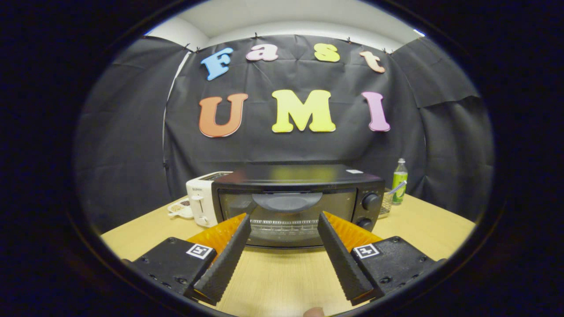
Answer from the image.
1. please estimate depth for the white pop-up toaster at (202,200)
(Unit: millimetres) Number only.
323
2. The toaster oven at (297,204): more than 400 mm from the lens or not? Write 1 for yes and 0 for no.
0
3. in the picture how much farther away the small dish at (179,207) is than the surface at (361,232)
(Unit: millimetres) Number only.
318
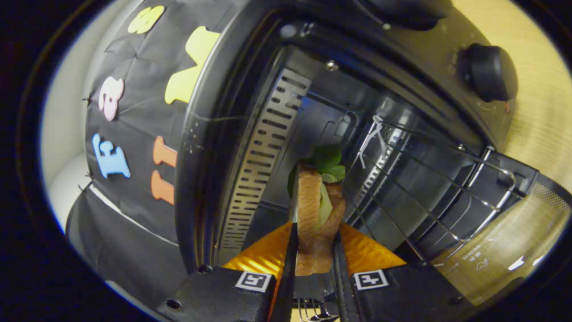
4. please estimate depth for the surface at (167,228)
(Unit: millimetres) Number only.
769
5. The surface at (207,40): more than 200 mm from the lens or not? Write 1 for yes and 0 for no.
1
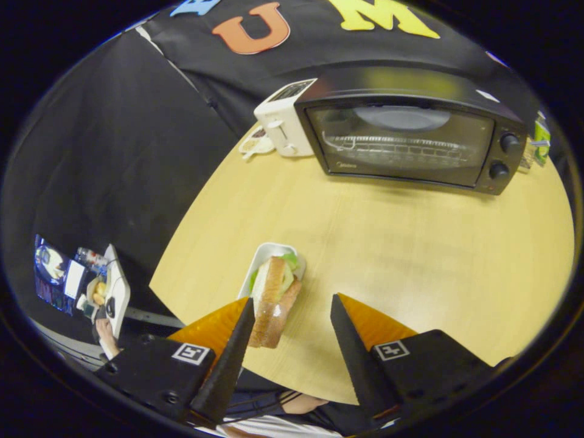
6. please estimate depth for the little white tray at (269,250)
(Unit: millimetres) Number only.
302
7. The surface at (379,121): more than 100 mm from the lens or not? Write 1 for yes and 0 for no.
1
